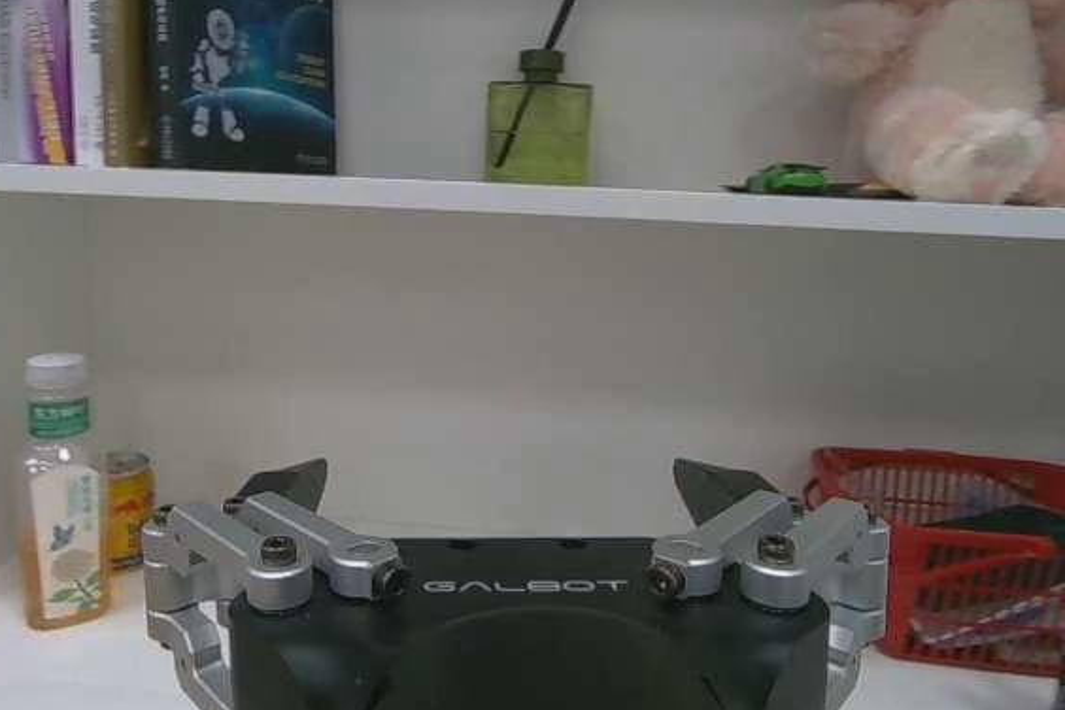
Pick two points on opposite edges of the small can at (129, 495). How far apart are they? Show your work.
Physical span ~ 9.3 cm
Edges: (128, 453), (131, 567)
Span in pixels = sqrt((131 - 128)**2 + (567 - 453)**2) = 114 px
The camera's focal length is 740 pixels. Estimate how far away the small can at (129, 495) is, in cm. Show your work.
Distance from the camera = focal length * physical span / span in pixels = 740 * 9.3 / 114 = 60.4 cm
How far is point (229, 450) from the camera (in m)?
0.735
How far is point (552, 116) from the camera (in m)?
0.620
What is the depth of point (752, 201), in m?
0.432
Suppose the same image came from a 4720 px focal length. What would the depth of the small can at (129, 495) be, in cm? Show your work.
Distance from the camera = focal length * physical span / span in pixels = 4720 * 9.3 / 114 = 385.1 cm
